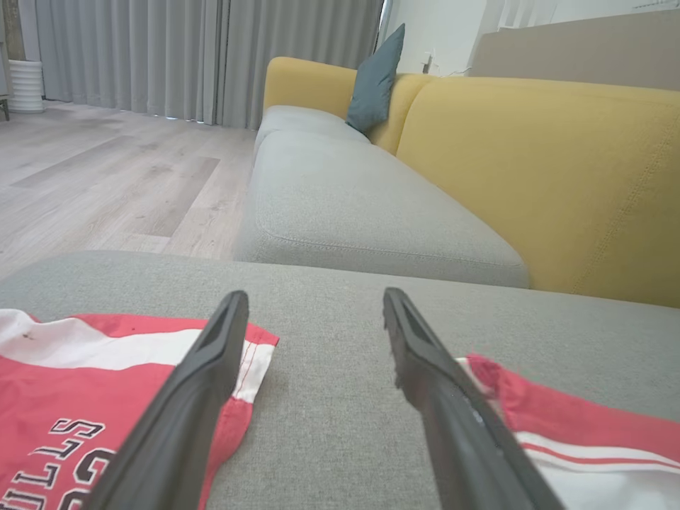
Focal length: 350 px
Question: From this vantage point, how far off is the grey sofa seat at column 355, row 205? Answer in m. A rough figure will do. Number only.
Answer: 0.7

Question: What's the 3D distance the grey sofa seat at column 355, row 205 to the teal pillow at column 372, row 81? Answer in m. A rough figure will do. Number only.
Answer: 1.3

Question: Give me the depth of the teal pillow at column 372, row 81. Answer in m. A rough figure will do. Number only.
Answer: 1.8

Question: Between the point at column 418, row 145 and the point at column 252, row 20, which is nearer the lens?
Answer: point at column 418, row 145

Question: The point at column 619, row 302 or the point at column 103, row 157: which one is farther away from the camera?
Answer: point at column 103, row 157

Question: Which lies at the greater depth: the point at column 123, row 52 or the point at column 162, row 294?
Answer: point at column 123, row 52

